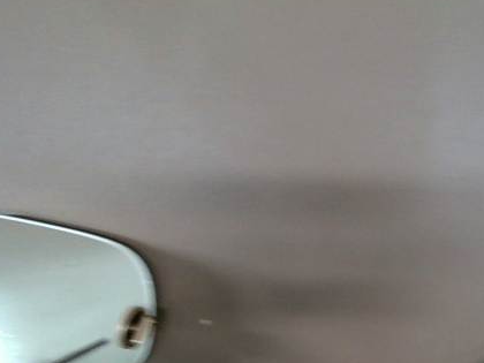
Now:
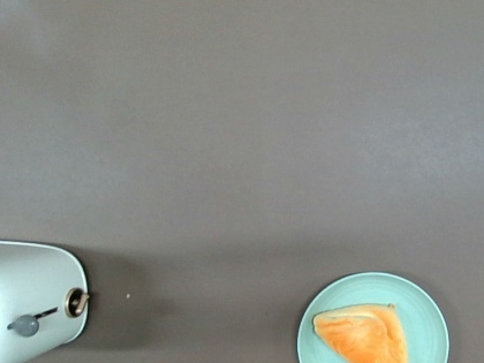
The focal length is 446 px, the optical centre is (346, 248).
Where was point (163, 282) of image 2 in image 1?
[255, 312]
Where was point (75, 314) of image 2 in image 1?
[131, 344]
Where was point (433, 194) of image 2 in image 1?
out of view
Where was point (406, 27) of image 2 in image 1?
out of view
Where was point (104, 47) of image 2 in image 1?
out of view
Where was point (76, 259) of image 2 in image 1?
[142, 264]
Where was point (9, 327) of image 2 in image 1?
out of view
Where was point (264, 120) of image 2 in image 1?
[442, 81]
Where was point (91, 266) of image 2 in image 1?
[163, 273]
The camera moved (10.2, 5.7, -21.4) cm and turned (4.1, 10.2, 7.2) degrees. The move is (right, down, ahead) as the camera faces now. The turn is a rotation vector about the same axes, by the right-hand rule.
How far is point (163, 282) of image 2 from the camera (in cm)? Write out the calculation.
Match in image 1: (255, 312)
Lens distortion: small
Without the rotation = (255, 312) rotated by (-4.1, -10.2, -7.2) degrees = (178, 366)
Shift in y = 366 - 282 = 84 px
Pixels from centre = 366 - 248 = 118 px
Depth = (focal length * move down - pixels from centre * move ahead) / shift = (446 * 5.7 - 118 * (-21.4)) / 84 = (2542.2 - (-2525.2)) / 84 = 5067.4 / 84 = 60.3 cm
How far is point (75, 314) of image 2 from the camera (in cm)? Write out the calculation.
Match in image 1: (131, 344)
Lens distortion: small
Without the rotation = (131, 344) rotated by (-4.1, -10.2, -7.2) degrees = (35, 426)
Shift in y = 426 - 314 = 112 px
Pixels from centre = 426 - 248 = 178 px
Depth = (focal length * move down - pixels from centre * move ahead) / shift = (446 * 5.7 - 178 * (-21.4)) / 112 = (2542.2 - (-3809.2)) / 112 = 6351.4 / 112 = 56.7 cm
